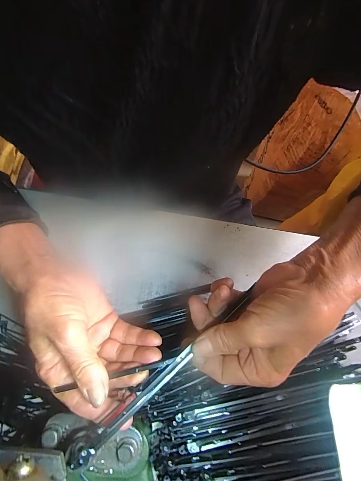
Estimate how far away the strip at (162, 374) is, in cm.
19.1
